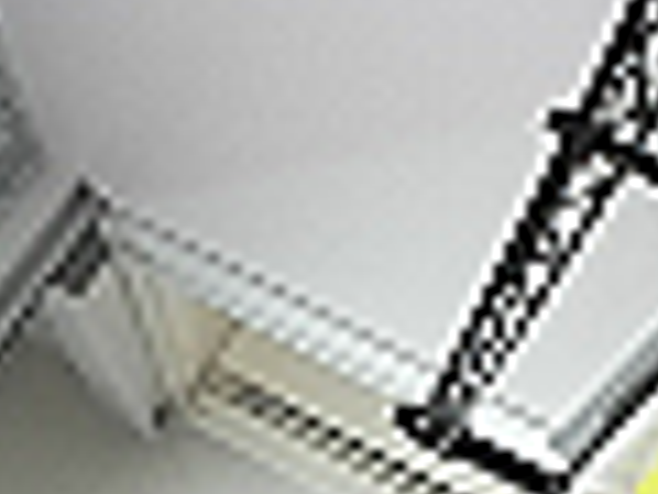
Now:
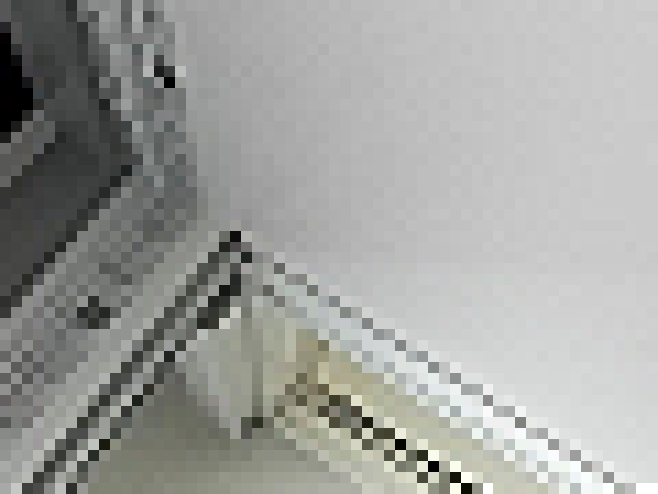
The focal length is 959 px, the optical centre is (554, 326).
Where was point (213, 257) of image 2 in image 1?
[64, 212]
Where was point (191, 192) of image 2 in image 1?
[34, 145]
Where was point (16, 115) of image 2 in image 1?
out of view
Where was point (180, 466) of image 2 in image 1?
[96, 469]
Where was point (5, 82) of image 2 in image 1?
out of view
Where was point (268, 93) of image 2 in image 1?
[68, 4]
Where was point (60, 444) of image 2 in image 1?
out of view
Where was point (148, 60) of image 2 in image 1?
out of view
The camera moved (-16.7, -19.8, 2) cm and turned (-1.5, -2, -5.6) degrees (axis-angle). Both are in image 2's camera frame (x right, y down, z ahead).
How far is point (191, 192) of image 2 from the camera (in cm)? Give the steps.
Match in image 1: (34, 145)
Lens distortion: small
Without the rotation = (34, 145) rotated by (1.5, 2, 5.6) degrees = (95, 75)
Parallax in y = 75 - 192 = -117 px
Pixels from centre = 75 - 326 = -251 px
Depth = (focal length · move down - pixels from centre · move ahead) / parallax = (959 · (-19.8) - (-251) · 2) / (-117) = (-18988.2 - (-502)) / (-117) = -18486.2 / (-117) = 158.0 cm
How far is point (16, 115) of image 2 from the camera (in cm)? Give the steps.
Match in image 1: out of view, so can't triangulate
Depth by eye ≈ 155.7 cm
